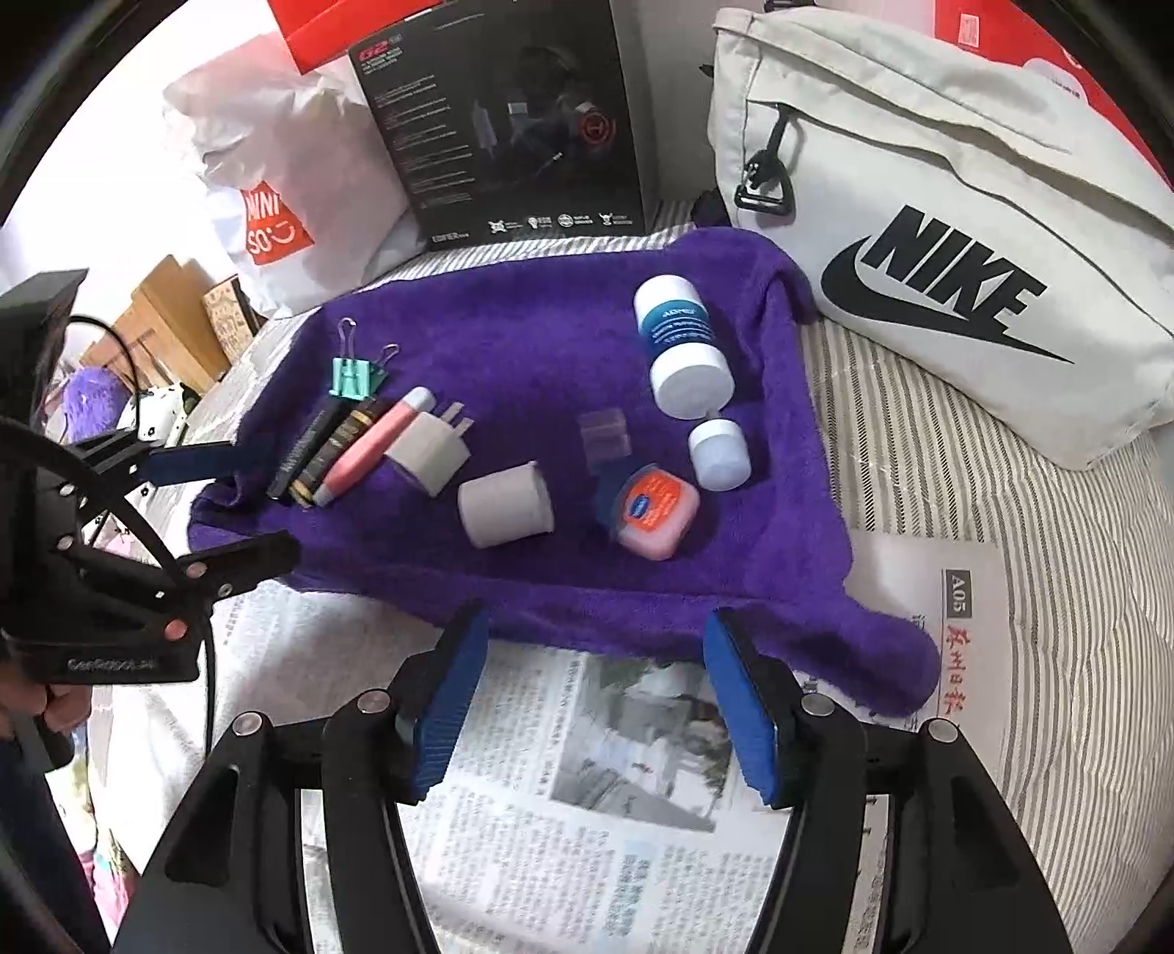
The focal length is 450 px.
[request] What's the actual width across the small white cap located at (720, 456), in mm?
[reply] Looks like 23 mm.
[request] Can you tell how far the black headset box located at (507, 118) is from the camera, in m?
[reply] Close to 0.240 m.
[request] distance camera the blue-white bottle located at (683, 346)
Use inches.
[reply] About 7.3 in.
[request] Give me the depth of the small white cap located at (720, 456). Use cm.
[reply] The camera is 17.0 cm from the small white cap located at (720, 456).
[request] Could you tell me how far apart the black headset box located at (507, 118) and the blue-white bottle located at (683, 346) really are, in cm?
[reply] Close to 24.5 cm.
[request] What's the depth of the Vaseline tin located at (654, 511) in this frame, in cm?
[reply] The Vaseline tin located at (654, 511) sits about 16.4 cm away.
